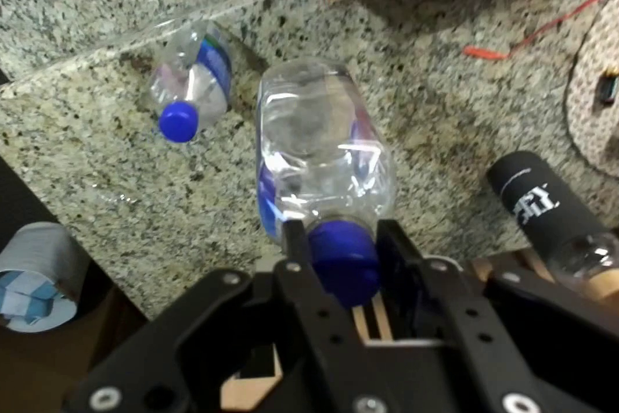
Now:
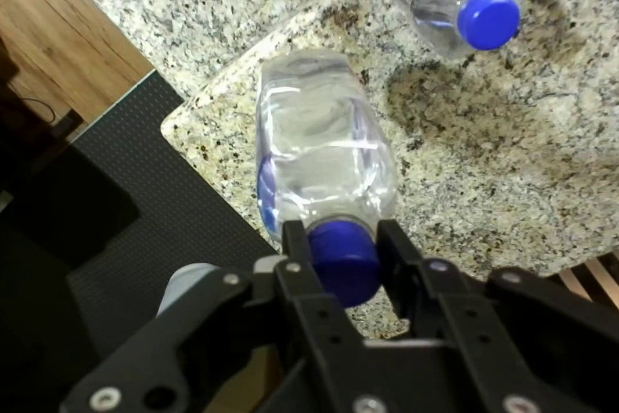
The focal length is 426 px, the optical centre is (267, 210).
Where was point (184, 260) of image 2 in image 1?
[36, 217]
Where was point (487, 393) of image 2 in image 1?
on the gripper
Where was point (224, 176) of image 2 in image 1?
[24, 163]
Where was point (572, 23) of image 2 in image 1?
hidden
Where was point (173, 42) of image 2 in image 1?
[1, 25]
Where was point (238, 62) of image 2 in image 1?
[45, 71]
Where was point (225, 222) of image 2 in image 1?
hidden
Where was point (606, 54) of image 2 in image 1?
hidden
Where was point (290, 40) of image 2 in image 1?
[92, 68]
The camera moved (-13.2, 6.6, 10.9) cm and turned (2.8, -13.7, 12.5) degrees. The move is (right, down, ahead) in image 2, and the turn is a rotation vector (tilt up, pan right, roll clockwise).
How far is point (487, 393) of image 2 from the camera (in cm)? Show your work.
Match in image 1: it moves with the camera, so can't triangulate
Depth ≈ 7.2 cm
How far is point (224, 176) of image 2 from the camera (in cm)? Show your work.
Match in image 1: (24, 163)
Lens distortion: small
Without the rotation = (24, 163) rotated by (-2.8, 13.7, -12.5) degrees = (143, 225)
Disparity in x = 143 − 224 = -81 px
Pixels from centre = 143 − 267 = -124 px
Depth = (focal length × move right − pixels from centre × move ahead) / disparity = (426 × (-13.2) − (-124) × 10.9) / (-81) = (-5623.2 − (-1351.6)) / (-81) = -4271.6 / (-81) = 52.7 cm
